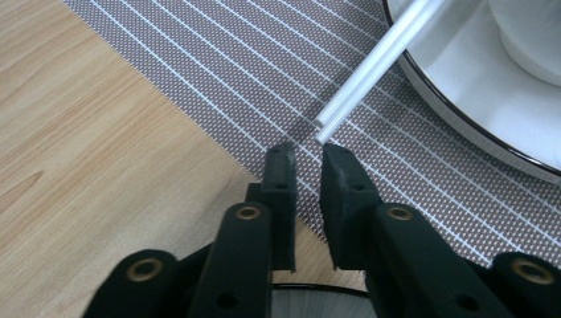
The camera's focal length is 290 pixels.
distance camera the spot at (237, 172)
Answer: I'd say 13.2cm.
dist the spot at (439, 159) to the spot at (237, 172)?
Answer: roughly 9.3cm
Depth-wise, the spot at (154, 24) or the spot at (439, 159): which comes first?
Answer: The spot at (439, 159).
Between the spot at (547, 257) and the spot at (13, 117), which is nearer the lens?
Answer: The spot at (547, 257), I think.
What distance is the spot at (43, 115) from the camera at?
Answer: 14.6cm.
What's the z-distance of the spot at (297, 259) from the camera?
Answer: 11.7cm from the camera.
